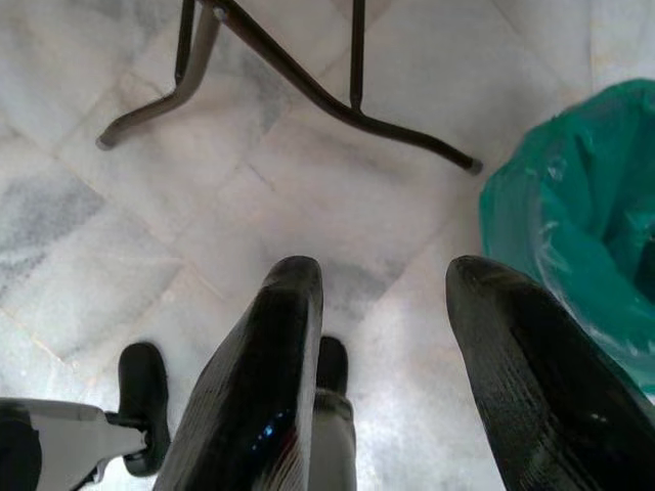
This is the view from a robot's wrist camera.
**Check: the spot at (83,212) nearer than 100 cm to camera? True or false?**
True.

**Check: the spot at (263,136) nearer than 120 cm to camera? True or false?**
True.

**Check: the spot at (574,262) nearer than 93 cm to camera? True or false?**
True.

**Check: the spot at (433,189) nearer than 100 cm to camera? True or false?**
True.

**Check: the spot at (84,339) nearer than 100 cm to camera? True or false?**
True.

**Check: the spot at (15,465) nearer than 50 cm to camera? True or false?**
True.

